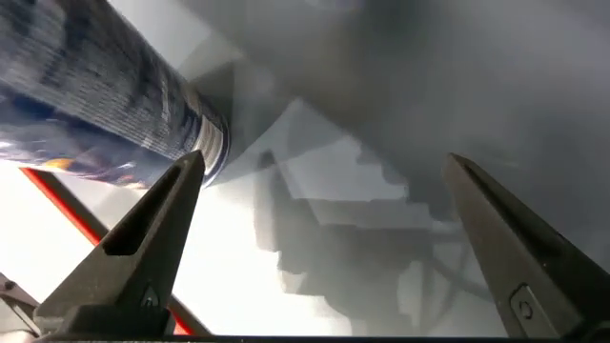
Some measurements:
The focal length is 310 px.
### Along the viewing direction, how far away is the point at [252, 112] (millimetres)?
212 mm.

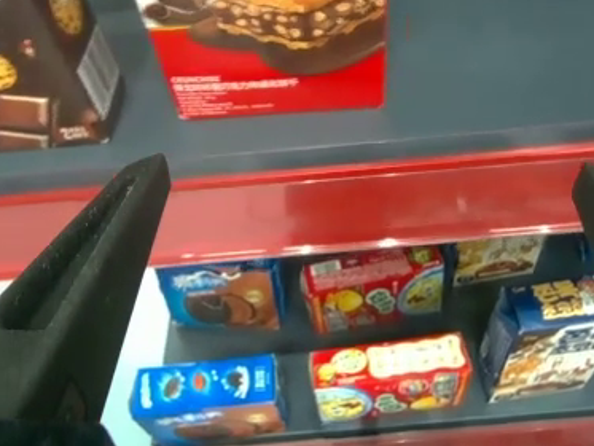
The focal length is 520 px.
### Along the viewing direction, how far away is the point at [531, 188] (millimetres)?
198 mm.

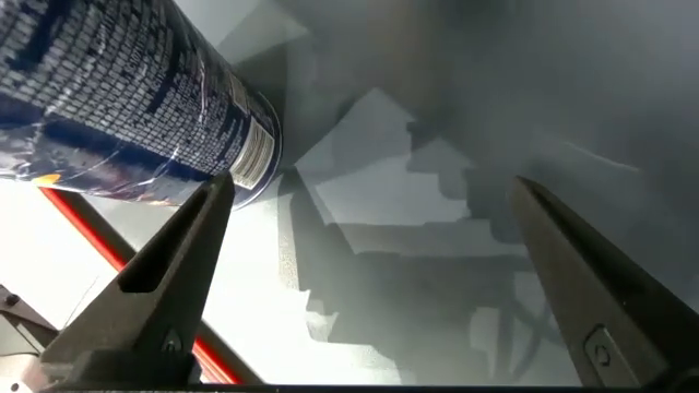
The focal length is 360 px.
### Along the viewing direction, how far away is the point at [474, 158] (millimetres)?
176 mm.

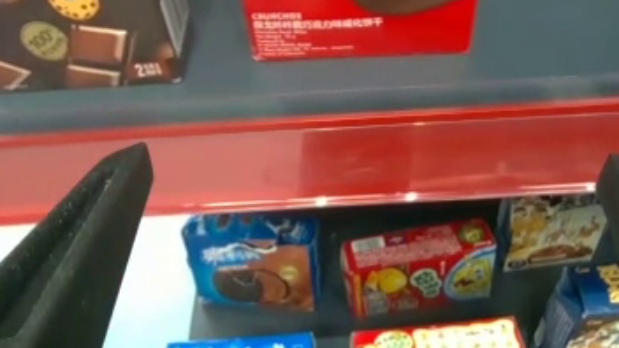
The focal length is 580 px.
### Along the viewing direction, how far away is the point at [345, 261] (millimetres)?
486 mm.

